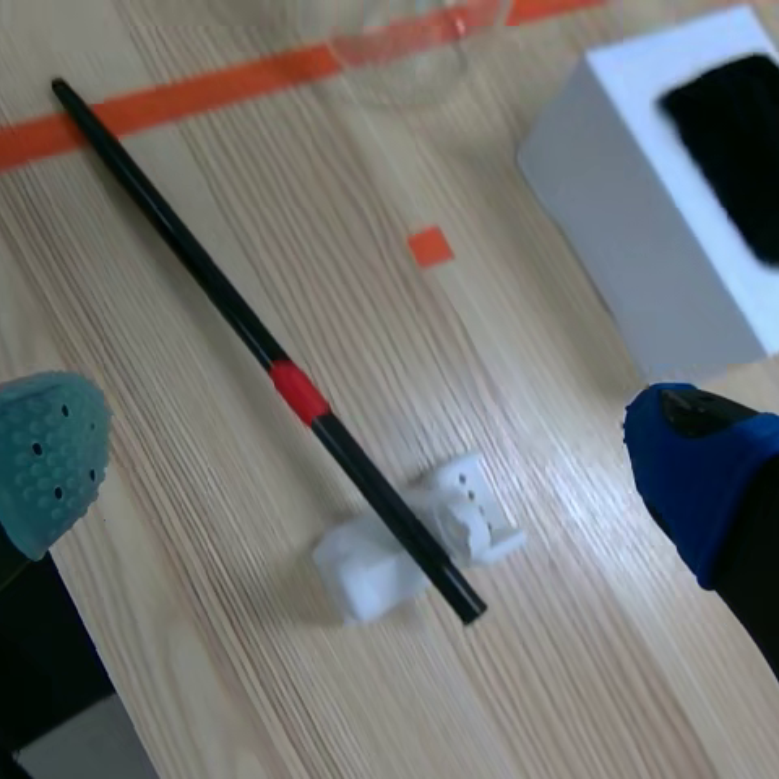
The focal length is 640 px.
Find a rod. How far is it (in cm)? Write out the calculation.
Pixel: (291, 380)
Edges: (52, 84), (478, 616)
Apparent span = sqrt((478 - 52)^2 + (616 - 84)^2) = 682 px
True span ≈ 29.5 cm
Depth = focal length * true span / apparent span = 640 * 29.5 / 682 = 27.7 cm
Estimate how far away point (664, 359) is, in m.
0.318
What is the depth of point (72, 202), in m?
0.277
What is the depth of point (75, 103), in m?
0.280
